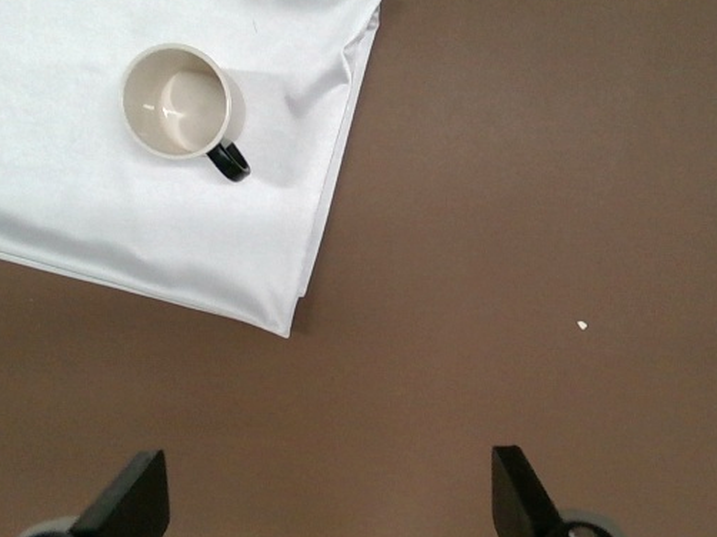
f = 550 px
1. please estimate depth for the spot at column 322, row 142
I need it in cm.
Around 53.9 centimetres.
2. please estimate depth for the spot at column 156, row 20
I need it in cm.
Around 52.2 centimetres.
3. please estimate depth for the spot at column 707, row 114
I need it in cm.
Around 53.9 centimetres.
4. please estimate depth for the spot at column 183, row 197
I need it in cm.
Around 55.0 centimetres.
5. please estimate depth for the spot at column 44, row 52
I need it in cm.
Around 52.6 centimetres.
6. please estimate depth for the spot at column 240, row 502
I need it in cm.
Around 61.7 centimetres.
